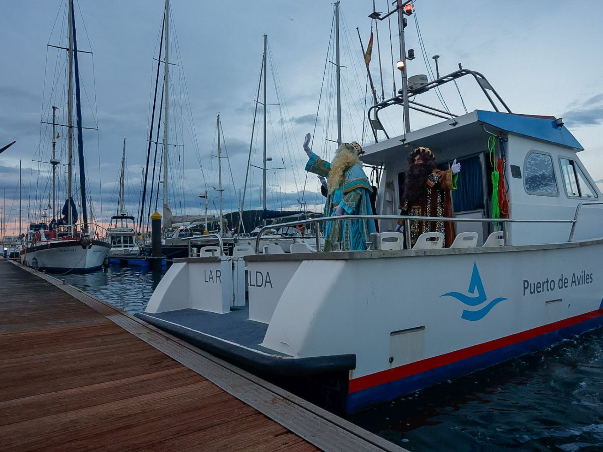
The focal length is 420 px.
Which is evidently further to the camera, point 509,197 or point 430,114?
point 430,114

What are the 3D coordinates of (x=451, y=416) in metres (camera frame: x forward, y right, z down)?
(3.46, 1.25, 1.59)

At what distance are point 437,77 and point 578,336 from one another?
489 centimetres

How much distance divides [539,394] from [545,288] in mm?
1607

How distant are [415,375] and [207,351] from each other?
1.96 meters

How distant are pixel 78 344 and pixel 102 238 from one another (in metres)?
22.1

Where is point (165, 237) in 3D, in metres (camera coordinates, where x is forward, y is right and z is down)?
(30.53, -9.88, 0.81)

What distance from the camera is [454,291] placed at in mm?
4005

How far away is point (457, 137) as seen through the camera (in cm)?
597

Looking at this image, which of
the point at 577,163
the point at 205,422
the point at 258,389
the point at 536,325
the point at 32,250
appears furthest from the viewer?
the point at 32,250

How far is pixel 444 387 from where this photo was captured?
156 inches

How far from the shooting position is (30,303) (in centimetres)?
806

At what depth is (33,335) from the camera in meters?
5.09

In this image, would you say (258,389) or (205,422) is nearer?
(205,422)

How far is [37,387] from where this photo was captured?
124 inches

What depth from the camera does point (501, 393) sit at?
394 centimetres

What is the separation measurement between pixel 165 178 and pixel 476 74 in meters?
18.0

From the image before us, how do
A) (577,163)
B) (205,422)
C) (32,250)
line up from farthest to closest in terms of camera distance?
(32,250)
(577,163)
(205,422)

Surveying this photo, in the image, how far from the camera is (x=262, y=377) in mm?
3940

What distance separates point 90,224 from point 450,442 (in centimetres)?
2148

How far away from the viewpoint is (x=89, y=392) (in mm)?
2986

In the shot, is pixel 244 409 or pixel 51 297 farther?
pixel 51 297

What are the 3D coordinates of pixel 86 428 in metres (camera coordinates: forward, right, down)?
(2.38, -1.22, 1.15)
